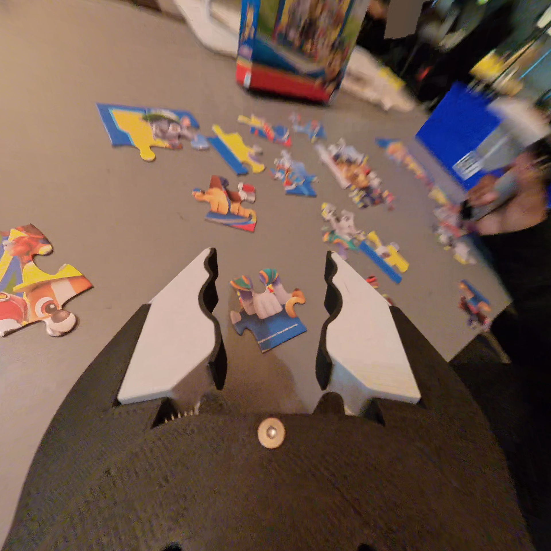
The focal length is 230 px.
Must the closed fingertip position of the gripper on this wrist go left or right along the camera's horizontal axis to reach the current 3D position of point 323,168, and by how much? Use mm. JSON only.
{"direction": "right", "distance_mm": 66}

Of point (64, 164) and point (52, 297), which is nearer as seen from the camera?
point (52, 297)

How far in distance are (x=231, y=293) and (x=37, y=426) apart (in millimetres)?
118

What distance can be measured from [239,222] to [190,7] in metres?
0.45

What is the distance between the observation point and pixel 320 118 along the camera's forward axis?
384mm

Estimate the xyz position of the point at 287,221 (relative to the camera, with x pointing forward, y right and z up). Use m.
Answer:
(0.237, 0.013, 0.055)

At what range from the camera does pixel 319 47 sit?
1.096ft

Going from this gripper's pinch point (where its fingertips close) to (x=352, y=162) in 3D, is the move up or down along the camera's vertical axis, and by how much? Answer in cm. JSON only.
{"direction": "up", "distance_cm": 15.8}

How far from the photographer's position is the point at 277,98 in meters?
0.36

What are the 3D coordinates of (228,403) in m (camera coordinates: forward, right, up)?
(0.141, -0.029, -0.079)

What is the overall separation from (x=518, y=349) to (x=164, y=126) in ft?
1.87

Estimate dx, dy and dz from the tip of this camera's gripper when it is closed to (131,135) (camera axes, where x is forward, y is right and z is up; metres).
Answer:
(0.059, -0.132, 0.114)

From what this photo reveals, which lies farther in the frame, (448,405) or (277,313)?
(277,313)

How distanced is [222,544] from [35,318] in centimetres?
15.1

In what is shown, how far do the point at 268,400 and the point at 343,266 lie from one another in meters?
0.10

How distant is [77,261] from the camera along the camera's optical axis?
14.7 centimetres

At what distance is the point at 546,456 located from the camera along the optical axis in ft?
0.59

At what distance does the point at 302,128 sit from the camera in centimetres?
34.4

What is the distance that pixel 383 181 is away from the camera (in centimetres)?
36.3

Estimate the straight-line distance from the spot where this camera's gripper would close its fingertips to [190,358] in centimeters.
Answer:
9.5

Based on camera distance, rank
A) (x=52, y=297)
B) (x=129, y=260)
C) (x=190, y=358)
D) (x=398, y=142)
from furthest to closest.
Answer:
(x=398, y=142), (x=129, y=260), (x=52, y=297), (x=190, y=358)

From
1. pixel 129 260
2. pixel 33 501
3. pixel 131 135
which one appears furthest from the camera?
pixel 131 135

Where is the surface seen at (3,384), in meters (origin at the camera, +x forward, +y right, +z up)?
(0.110, -0.129, -0.052)

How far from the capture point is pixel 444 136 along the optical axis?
48.5cm

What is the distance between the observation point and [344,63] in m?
0.37

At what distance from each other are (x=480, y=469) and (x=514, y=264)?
425mm
